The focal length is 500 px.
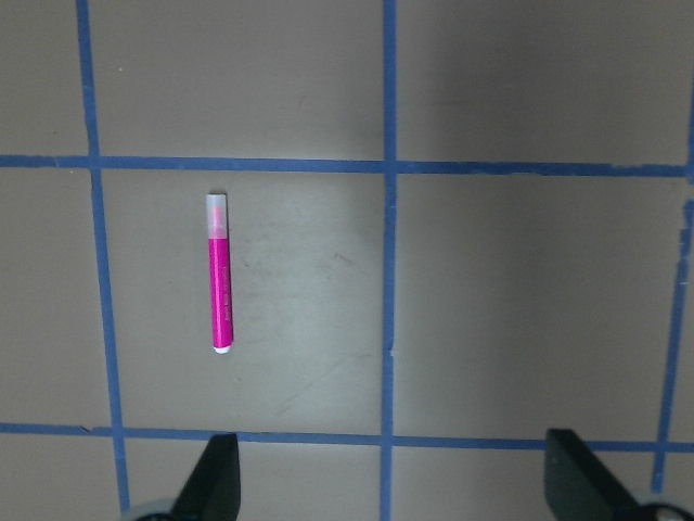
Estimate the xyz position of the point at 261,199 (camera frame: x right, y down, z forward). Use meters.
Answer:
(-0.072, -0.052, 0.412)

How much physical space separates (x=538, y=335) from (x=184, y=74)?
0.360m

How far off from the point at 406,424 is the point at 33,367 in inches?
13.17

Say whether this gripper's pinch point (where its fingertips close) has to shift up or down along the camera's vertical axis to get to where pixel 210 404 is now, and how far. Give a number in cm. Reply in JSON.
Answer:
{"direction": "down", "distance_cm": 6.8}

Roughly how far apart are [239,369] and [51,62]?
291 mm

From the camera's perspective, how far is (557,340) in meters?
0.429

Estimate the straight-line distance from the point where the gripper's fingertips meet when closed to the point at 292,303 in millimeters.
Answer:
275

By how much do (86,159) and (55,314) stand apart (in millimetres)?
137

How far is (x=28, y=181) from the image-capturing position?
0.414 metres

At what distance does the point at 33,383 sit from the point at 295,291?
0.252 meters

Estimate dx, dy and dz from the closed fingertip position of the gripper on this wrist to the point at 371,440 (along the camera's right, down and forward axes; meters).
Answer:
(0.007, 0.101, 0.289)

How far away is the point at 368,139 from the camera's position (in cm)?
40.1

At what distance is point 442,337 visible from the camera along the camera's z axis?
16.95 inches

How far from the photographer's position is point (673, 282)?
41.7cm

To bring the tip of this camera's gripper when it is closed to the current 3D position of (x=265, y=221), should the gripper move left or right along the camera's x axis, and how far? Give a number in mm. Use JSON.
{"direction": "left", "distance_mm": 82}

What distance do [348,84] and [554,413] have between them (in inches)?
12.97

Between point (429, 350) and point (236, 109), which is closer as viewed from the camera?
point (236, 109)

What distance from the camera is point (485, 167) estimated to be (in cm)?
40.3

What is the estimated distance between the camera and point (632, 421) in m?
0.440

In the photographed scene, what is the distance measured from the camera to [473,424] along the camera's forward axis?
44.5 centimetres

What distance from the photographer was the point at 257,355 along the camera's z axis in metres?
0.437

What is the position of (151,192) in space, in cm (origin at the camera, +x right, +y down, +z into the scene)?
(-16.3, -5.7, 41.3)

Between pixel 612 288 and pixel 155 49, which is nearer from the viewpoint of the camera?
pixel 155 49

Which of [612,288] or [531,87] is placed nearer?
[531,87]

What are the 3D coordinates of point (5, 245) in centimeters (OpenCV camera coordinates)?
(-29.1, -1.4, 42.5)
